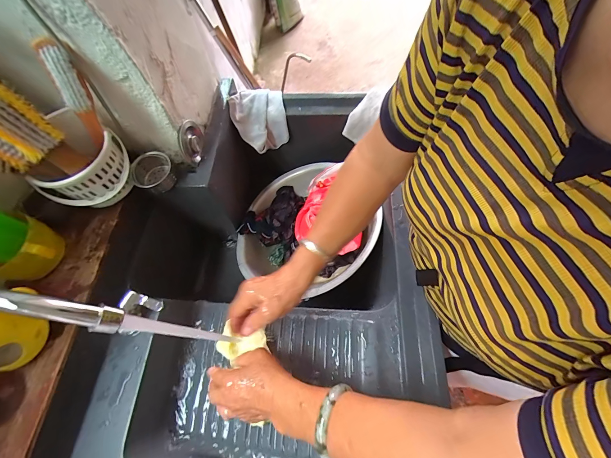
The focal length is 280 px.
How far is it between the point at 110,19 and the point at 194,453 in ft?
2.057

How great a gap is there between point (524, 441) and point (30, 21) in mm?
604

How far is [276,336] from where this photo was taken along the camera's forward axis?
19.47 inches

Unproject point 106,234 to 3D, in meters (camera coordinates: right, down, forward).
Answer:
(-0.338, 0.010, 0.472)

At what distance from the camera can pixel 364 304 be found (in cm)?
53.3

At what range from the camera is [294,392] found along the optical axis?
1.060ft

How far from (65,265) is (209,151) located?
1.005 ft

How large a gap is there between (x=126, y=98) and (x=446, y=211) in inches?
18.83

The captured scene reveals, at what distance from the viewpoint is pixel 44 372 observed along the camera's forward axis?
1.258ft

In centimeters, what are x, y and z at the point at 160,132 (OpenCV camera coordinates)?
(-25.8, -17.3, 49.5)

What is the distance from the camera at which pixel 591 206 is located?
6.48 inches

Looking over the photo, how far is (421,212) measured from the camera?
0.998ft

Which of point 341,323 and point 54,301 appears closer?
point 54,301

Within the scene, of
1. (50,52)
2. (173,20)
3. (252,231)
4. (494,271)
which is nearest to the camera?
(494,271)

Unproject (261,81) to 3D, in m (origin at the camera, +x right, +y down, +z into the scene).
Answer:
(-0.278, -0.936, 1.761)

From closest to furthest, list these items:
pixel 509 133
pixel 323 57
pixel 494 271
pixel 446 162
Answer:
pixel 509 133, pixel 494 271, pixel 446 162, pixel 323 57

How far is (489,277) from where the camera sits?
23.3 cm

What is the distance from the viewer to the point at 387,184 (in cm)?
37.9

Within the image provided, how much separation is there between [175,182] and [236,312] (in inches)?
10.94

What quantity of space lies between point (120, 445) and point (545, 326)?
532mm

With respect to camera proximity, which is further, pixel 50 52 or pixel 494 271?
pixel 50 52

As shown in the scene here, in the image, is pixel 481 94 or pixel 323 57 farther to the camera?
pixel 323 57

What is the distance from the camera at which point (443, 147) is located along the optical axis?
10.32 inches
